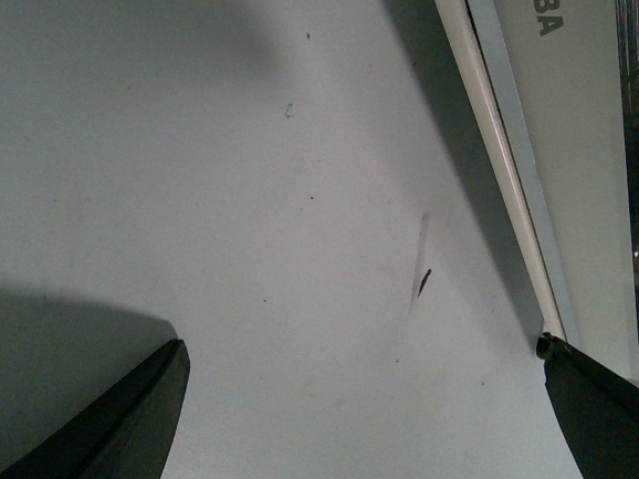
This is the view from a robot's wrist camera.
Input: Find the depth of the white table @ <241, 199>. Report lengths in inches. Number only.
Output: 4.3
Input: Would you say the spot at pixel <304, 222> or the spot at pixel <463, 263> is farther from the camera?
Output: spot at pixel <463, 263>
Input: distance camera the spot at pixel <317, 183>
Report lengths in inches. Number only.
Output: 5.1
Input: Say the depth of the spot at pixel <339, 56>. Report lengths in inches. Number only.
Output: 5.2
Input: Check: the spot at pixel <593, 386> nearer than 7 inches to camera?
Output: yes
Input: Please tell me whether the spot at pixel <611, 290> or the spot at pixel <51, 306> is farther from the camera.
Output: spot at pixel <611, 290>
